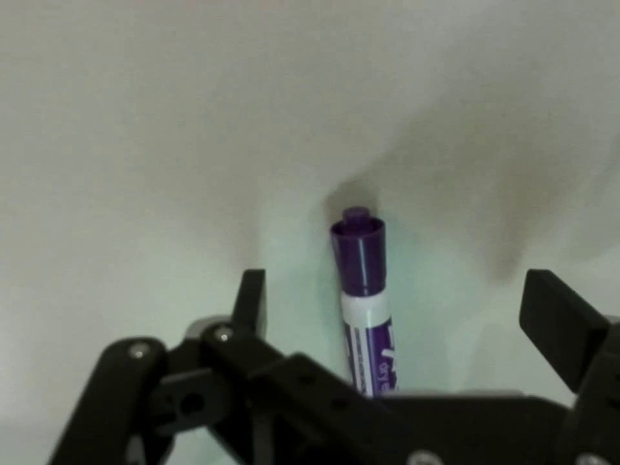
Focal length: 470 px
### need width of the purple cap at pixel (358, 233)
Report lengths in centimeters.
1.6 centimeters

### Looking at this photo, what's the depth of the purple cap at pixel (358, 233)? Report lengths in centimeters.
15.2 centimeters

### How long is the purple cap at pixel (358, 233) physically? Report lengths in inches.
1.2 inches

